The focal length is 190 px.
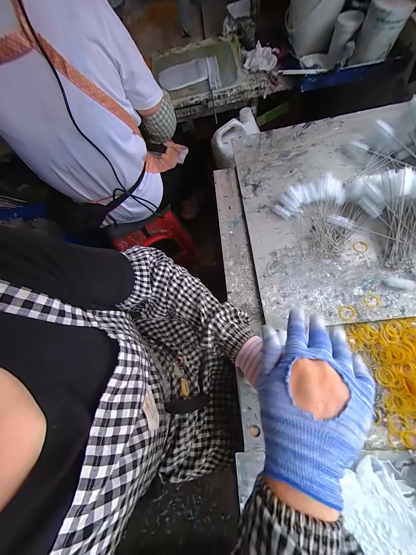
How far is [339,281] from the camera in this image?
0.422 m

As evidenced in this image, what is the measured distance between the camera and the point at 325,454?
16.5 centimetres

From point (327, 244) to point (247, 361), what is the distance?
33.1cm

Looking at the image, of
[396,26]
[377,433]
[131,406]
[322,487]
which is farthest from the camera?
[396,26]

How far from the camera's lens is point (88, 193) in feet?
1.908

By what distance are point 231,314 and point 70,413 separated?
22.5 cm

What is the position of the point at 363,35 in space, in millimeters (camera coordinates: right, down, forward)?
(433, -673, 536)

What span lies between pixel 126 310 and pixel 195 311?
12.7cm

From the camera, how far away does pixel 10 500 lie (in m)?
0.145

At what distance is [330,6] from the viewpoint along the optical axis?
553 mm

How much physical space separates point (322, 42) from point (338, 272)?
0.815 m

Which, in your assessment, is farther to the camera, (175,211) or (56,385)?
(175,211)

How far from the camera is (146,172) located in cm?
60.9

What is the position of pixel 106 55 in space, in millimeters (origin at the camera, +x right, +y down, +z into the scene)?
(-204, -446, 388)

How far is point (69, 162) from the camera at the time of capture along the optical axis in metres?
0.488

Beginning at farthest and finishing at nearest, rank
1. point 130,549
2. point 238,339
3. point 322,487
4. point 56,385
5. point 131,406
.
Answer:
point 130,549 > point 238,339 > point 131,406 > point 56,385 > point 322,487

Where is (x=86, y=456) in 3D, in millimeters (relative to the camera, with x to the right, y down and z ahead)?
(-118, 173, 187)

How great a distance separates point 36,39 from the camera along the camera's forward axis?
13.49 inches

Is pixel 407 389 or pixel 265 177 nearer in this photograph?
pixel 407 389

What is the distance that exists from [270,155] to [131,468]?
2.305 ft

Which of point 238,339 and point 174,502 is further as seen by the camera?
point 174,502

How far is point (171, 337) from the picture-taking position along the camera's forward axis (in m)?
0.498

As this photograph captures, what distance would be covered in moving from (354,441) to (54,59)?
2.345ft
